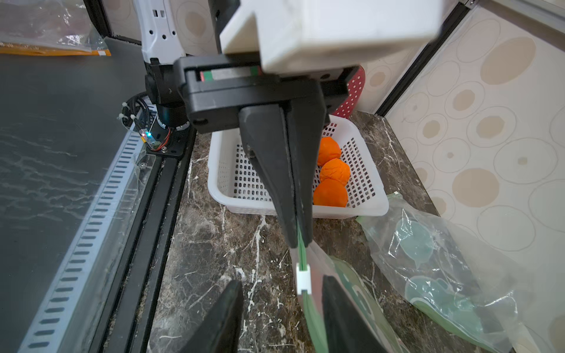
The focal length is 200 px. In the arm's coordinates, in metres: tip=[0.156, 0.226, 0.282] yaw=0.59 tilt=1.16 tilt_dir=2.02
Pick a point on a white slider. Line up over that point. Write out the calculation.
White slider: pixel (303, 279)
Where the gripper would land: (225, 325)
Gap right in the image: about 0.016 m
Gap up in the image: about 0.007 m
Image right, in the arm's axes = (cos(yaw), sin(yaw)) = (cos(0.59), sin(0.59)) = (0.831, 0.556)
Image up, in the arm's axes = (-sin(yaw), cos(yaw)) = (-0.556, 0.831)
Move = gap right * image right + gap up * image up = 0.016 * (0.831, 0.556) + 0.007 * (-0.556, 0.831) = (0.009, 0.015) m
Goal = tip + move = (0.156, 0.226) + (0.009, 0.015) = (0.165, 0.241) m
Length of the move = sqrt(0.009^2 + 0.015^2) = 0.017 m
Lined up before moving (within 0.02 m)? 0.017 < 0.02, so yes
